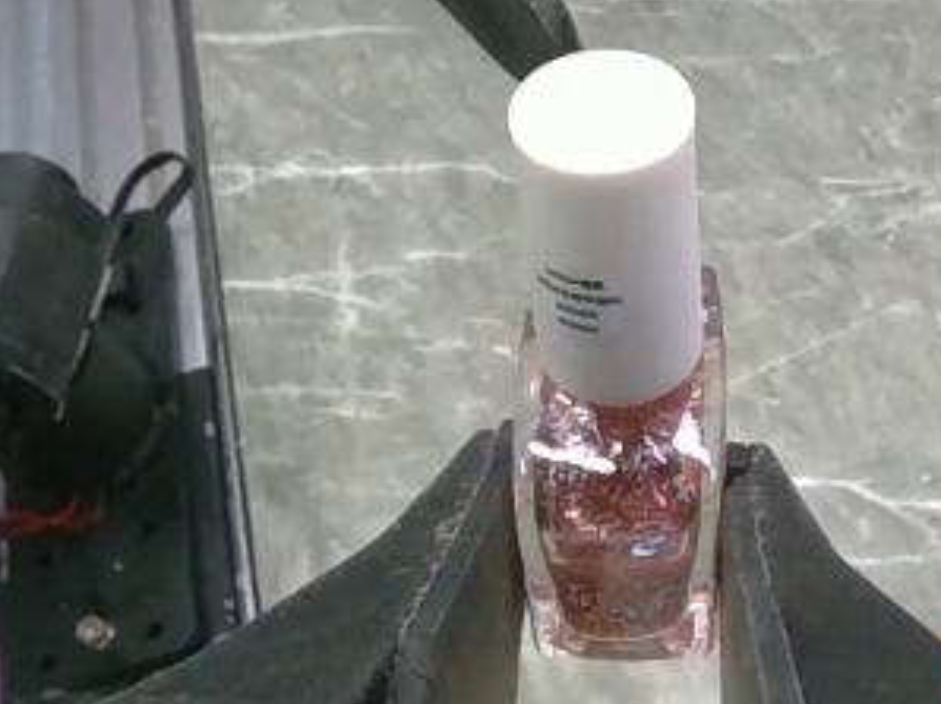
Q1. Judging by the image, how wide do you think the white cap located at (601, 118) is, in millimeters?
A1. Maybe 15 mm.

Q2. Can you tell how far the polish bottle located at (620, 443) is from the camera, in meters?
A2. About 0.128 m from the camera.

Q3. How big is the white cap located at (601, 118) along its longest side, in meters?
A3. My estimate is 0.032 m.

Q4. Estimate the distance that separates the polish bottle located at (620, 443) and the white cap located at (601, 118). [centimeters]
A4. 3.2 cm

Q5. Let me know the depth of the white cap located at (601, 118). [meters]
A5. Somewhere near 0.112 m.

